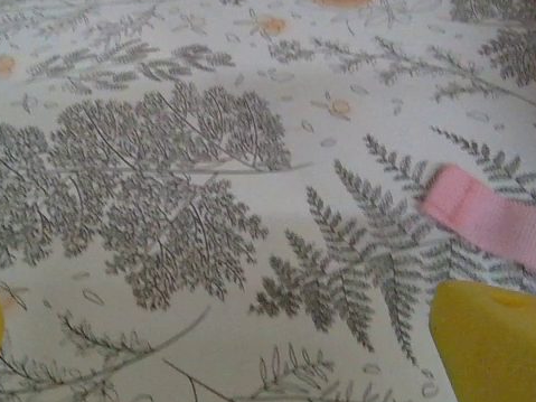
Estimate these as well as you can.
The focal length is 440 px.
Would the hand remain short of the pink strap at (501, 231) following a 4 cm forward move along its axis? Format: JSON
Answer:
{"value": true}
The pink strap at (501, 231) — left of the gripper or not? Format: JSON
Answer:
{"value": false}
